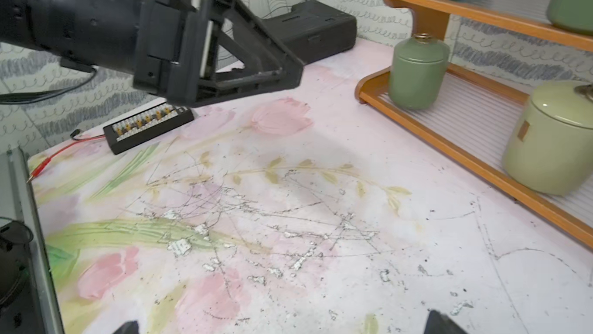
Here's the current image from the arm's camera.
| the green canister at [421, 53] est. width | 2.8 inches |
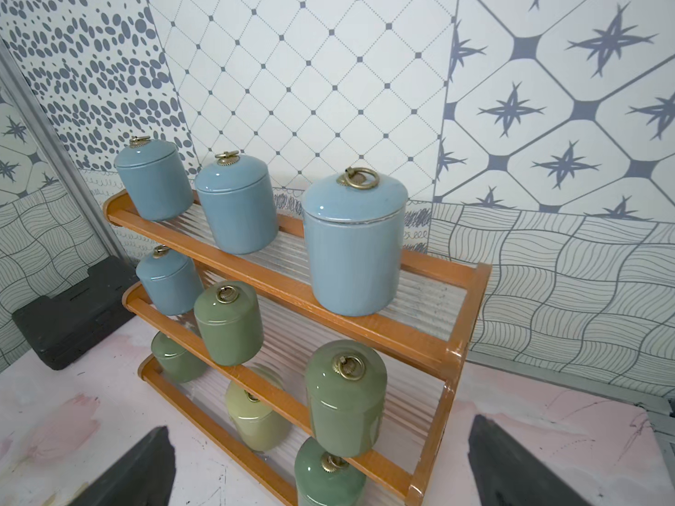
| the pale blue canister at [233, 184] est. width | 2.7 inches |
